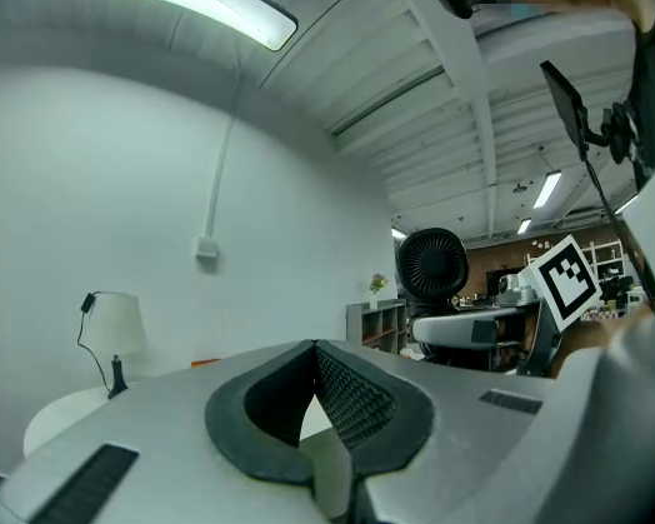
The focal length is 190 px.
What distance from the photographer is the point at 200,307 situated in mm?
728

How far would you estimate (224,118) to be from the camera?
2.765 ft

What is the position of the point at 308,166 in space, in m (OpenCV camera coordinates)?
(-0.142, -0.722, 1.317)

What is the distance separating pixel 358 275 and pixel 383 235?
71.1cm

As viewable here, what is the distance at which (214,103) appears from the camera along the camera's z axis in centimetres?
79.1

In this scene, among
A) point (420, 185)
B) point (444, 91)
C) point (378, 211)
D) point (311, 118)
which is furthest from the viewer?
point (420, 185)

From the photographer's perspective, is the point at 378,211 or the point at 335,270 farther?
the point at 378,211

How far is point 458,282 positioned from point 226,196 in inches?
39.80

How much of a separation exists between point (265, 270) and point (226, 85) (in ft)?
4.155

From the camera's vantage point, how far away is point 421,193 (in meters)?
2.842

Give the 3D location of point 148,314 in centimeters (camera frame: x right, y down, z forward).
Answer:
(-71.3, 22.8, 56.4)

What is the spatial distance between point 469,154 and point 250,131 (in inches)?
95.82

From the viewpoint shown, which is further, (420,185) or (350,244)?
(420,185)

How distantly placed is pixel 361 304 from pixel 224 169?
1.387 metres

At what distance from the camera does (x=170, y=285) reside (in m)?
0.644

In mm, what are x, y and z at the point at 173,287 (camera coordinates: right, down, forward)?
(-648, 118, 652)

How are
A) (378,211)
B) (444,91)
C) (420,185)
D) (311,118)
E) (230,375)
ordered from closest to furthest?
(230,375) < (444,91) < (311,118) < (378,211) < (420,185)

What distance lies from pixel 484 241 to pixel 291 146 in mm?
5806

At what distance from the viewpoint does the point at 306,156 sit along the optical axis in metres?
1.318

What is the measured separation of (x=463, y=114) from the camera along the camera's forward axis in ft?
4.125

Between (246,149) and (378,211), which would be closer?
(246,149)

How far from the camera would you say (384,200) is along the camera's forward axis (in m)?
2.240

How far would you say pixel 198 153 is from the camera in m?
0.744
